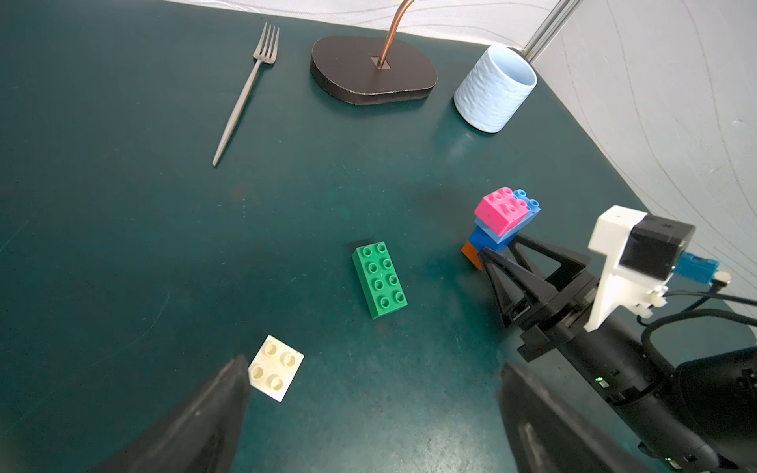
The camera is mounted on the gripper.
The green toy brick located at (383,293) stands 0.9 in high.
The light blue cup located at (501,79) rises 3.3 in from the work surface.
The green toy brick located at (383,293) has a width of 1.3 in.
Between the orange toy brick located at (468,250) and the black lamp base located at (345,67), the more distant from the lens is the black lamp base.
